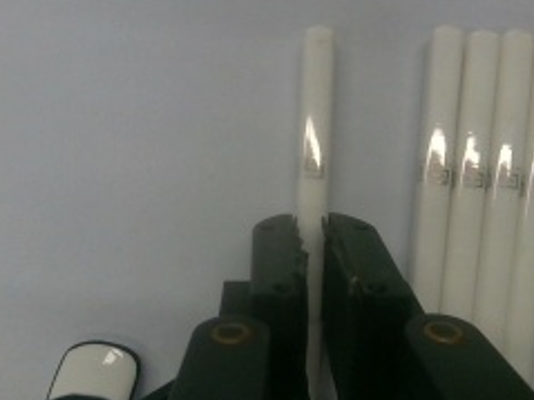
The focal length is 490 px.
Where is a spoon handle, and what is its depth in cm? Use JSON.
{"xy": [92, 374], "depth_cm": 10.8}
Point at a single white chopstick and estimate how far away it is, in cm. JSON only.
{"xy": [313, 119], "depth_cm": 11.6}
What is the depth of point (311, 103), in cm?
11.7
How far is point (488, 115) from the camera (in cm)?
10.8
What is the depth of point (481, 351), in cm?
6.5
